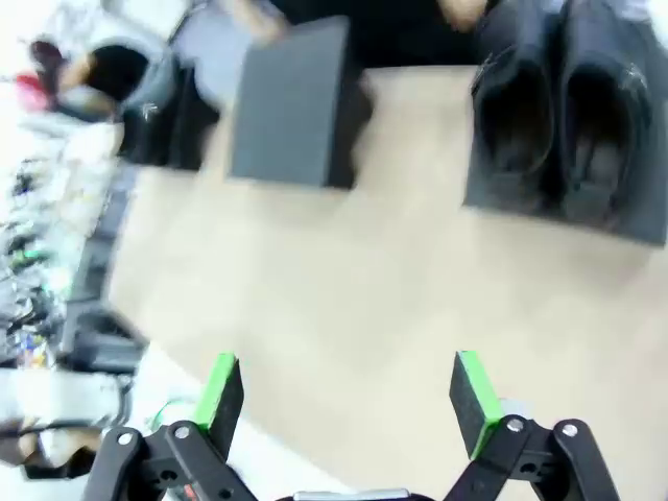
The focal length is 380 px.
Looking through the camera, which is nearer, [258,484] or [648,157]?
[648,157]

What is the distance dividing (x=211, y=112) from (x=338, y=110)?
1.350 ft

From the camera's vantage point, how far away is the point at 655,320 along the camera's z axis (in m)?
0.274

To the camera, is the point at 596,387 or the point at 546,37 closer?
the point at 546,37

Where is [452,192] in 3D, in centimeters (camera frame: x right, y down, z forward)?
(14.2, -7.9, 43.9)

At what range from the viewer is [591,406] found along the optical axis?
0.968ft

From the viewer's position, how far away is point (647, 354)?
0.272 metres

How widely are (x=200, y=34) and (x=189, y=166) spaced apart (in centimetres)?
315.5

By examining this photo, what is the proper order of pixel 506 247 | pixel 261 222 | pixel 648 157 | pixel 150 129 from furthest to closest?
pixel 150 129 → pixel 261 222 → pixel 506 247 → pixel 648 157

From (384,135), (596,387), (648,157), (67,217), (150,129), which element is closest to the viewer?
(648,157)

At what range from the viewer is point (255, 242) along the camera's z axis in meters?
0.613

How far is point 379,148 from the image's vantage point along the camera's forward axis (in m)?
0.514

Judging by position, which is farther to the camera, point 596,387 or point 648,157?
point 596,387

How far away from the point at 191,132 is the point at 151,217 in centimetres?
25.2

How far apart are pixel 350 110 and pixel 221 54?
8.979 ft

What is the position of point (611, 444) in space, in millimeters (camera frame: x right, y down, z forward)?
(273, 184, 270)

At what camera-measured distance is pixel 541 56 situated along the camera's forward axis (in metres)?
0.248

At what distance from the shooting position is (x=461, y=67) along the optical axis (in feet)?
1.536

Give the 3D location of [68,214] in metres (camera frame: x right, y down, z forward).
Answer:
(-1.490, -0.245, 1.746)

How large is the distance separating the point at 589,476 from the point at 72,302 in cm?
197.7

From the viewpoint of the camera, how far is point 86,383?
2.320ft

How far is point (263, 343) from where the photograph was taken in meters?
0.554

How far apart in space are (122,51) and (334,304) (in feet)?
4.839
